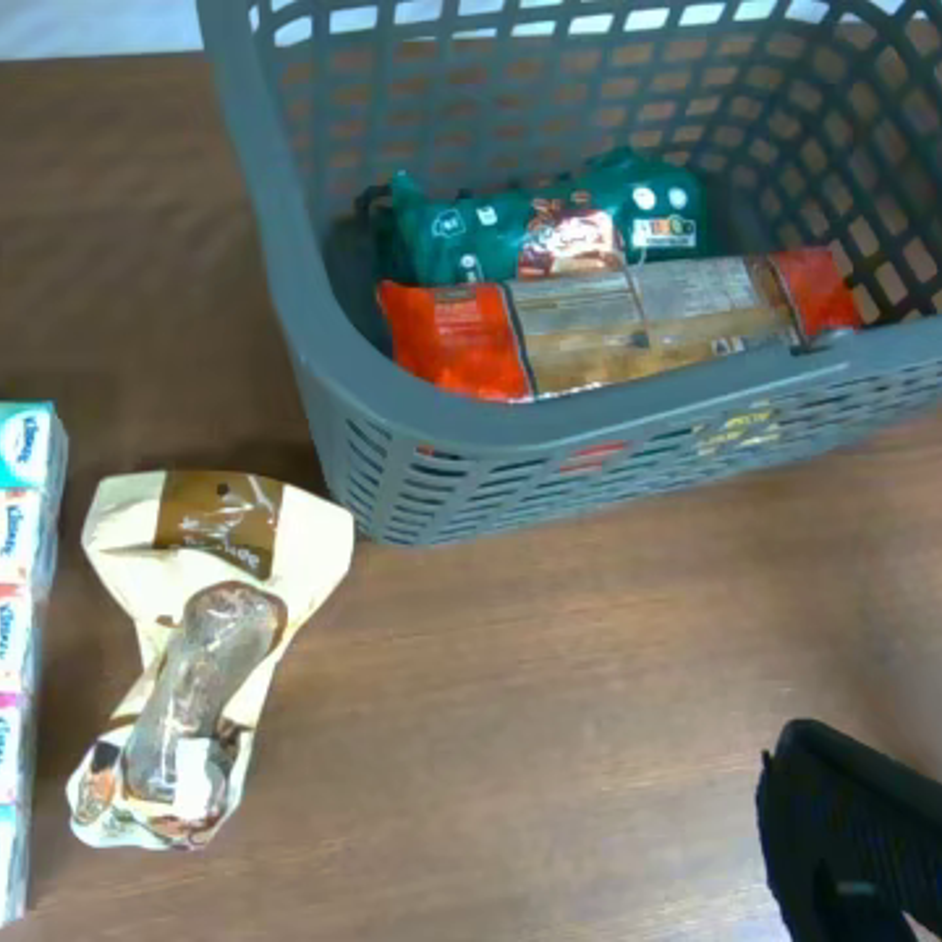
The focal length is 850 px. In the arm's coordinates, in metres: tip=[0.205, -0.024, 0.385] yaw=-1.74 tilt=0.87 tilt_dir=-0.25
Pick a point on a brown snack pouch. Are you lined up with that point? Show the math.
Brown snack pouch: pixel (197, 658)
Where the gripper would land if lowered vertically: (279, 826)
Error right in the image ≈ -0.047 m
Error up in the image ≈ 0.081 m
Image right, in the arm's axes = (cos(yaw), sin(yaw)) = (cos(-1.74), sin(-1.74)) = (-0.168, -0.986)
Image up, in the arm's axes = (-sin(yaw), cos(yaw)) = (0.986, -0.168)
Move = error right × image right + error up × image up = -0.047 × (-0.168, -0.986) + 0.081 × (0.986, -0.168) = (0.088, 0.033) m
New position = tip + move = (0.205, -0.024) + (0.088, 0.033) = (0.293, 0.009) m
Distance to move = √(0.088² + 0.033²) = 0.094 m
Lined up (within 0.02 m)? 0.094 ≥ 0.02, so no
